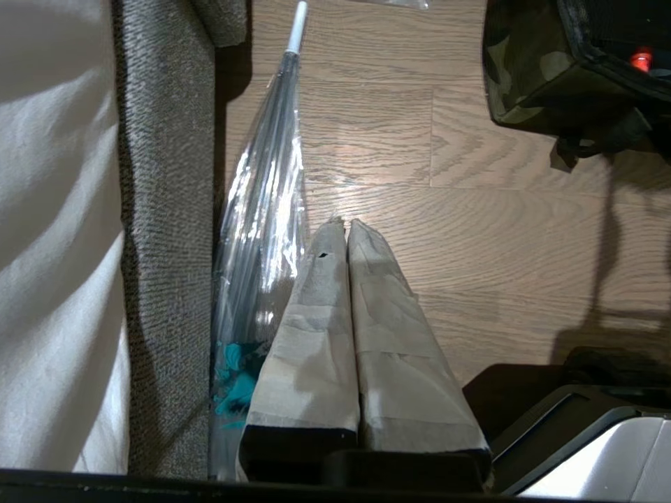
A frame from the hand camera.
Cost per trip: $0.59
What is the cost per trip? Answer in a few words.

$0.59 per trip

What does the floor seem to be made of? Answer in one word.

Wood

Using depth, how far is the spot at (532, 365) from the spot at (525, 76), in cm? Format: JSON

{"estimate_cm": 36.4}

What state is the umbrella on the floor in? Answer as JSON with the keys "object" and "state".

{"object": "umbrella", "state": "folded"}

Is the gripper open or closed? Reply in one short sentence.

The gripper looks closed, with its two fingers side by side.

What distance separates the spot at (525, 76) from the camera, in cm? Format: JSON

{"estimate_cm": 51.6}

